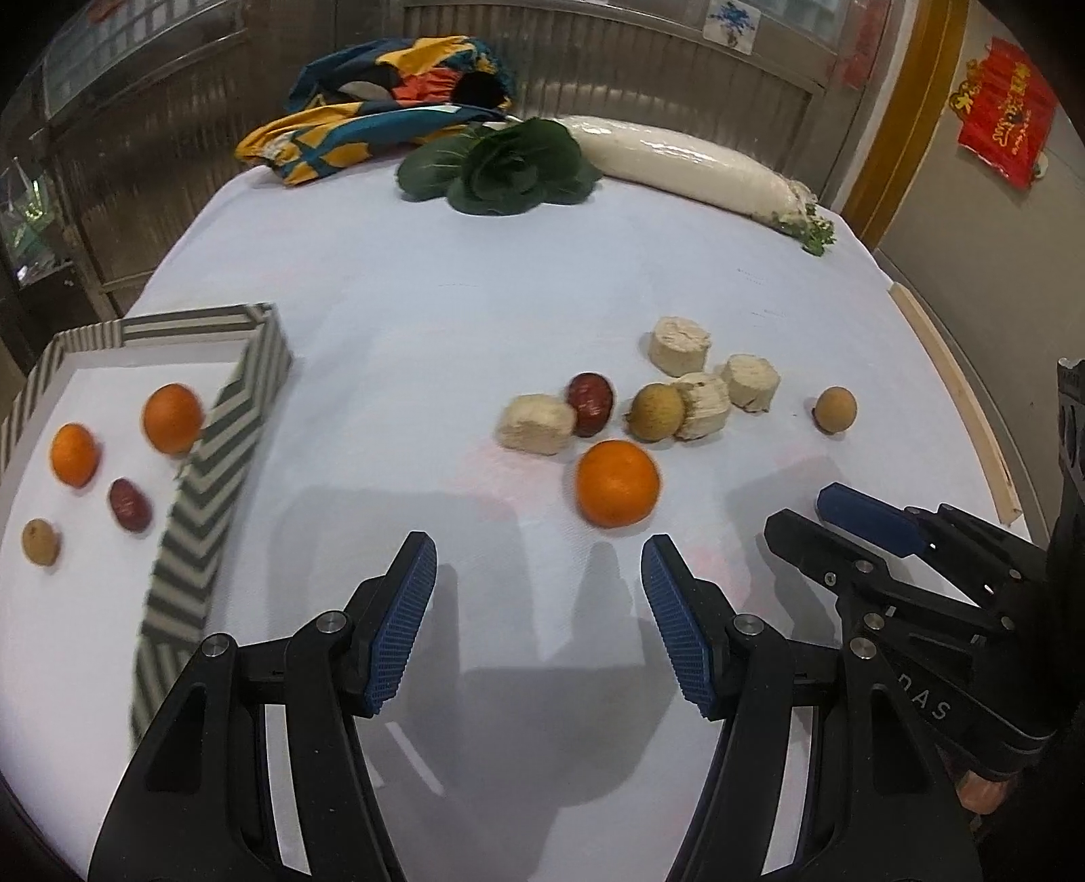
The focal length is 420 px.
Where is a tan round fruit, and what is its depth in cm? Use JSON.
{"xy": [656, 410], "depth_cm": 16.6}
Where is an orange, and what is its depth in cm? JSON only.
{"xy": [616, 483], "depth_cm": 14.0}
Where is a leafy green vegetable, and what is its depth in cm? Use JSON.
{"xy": [505, 166], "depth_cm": 28.8}
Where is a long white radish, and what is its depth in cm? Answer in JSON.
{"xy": [692, 166], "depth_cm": 32.8}
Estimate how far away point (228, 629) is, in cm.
11.1
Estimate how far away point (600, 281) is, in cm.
24.6
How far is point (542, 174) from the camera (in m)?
0.304
